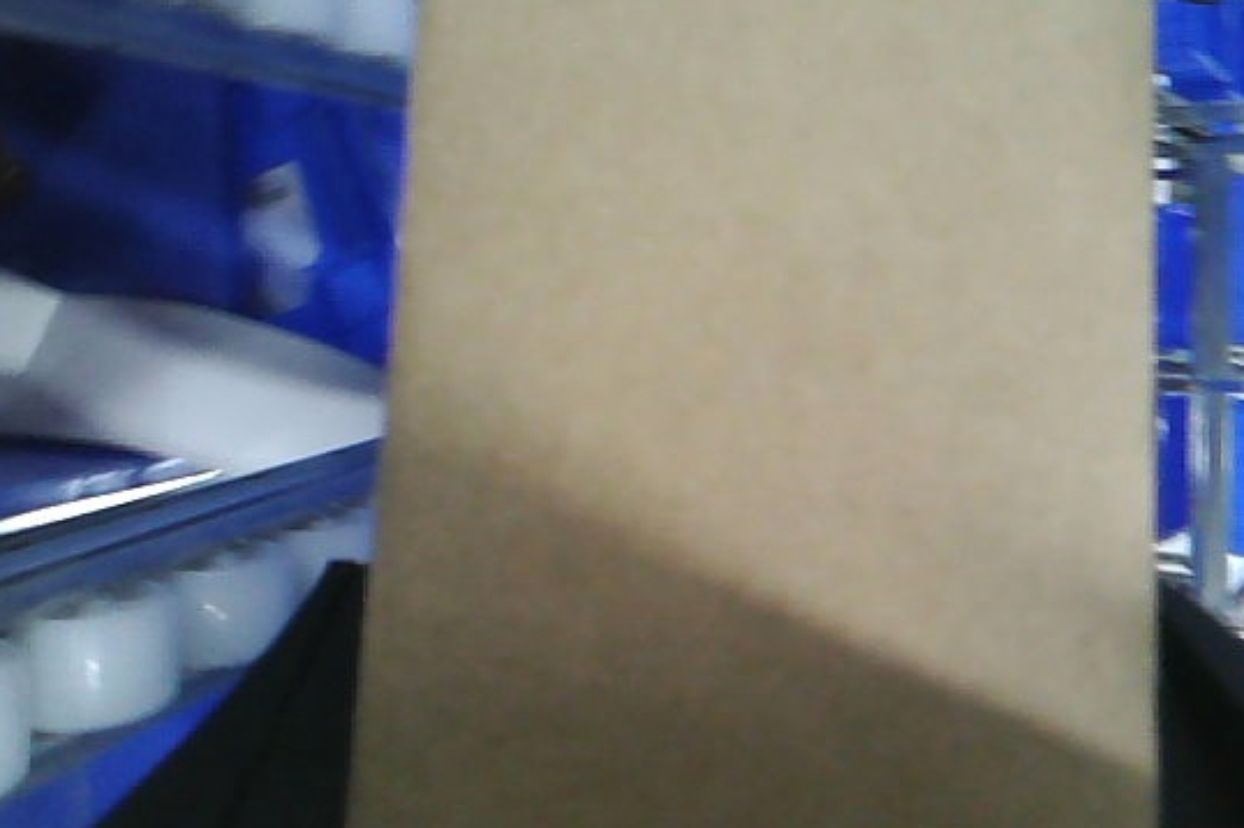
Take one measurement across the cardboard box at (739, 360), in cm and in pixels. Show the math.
Physical size ≈ 5.6 cm
Edge pixels: (394, 360), (1152, 360)
Size in pixels = 1152 − 394 = 758 px
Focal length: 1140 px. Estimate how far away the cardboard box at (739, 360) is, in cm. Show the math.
Depth = focal length × physical size ÷ size in pixels = 1140 × 5.6 ÷ 758 = 8.4 cm
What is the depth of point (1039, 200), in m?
0.086
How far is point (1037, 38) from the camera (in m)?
0.087
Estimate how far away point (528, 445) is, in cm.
8.5
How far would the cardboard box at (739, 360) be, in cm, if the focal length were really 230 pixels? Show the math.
Depth = focal length × physical size ÷ size in pixels = 230 × 5.6 ÷ 758 = 1.7 cm
